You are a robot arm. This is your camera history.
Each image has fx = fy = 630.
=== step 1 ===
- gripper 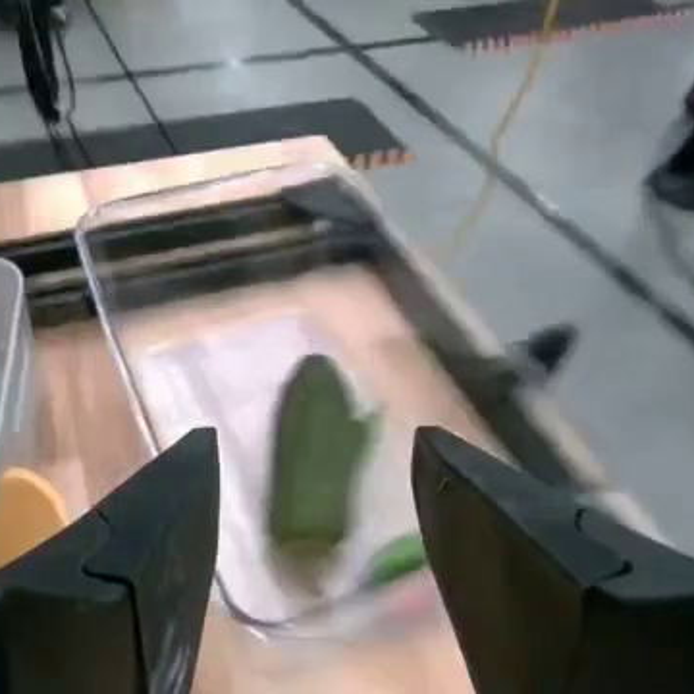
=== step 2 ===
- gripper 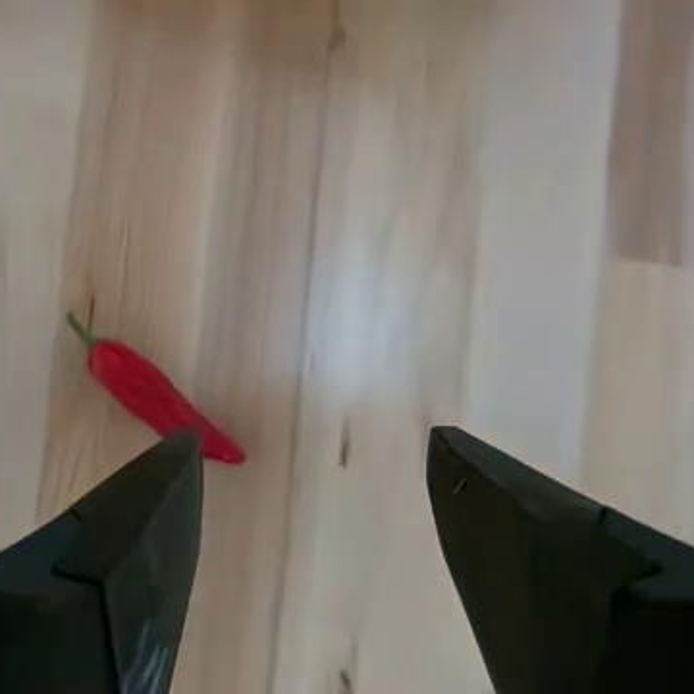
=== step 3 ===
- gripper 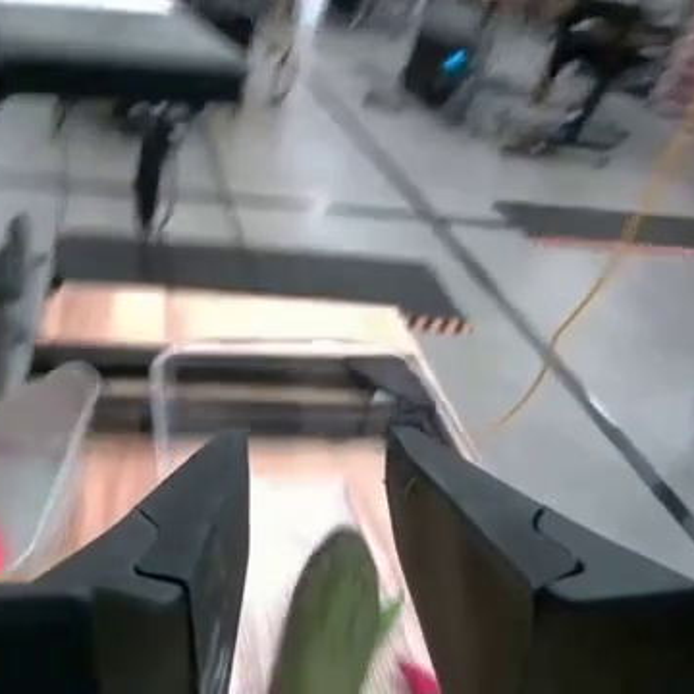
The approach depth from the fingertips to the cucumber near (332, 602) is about 0.149 m.
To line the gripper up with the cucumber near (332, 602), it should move 0.024 m to the right and 0.169 m down.
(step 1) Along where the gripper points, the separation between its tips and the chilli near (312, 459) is 0.169 m.
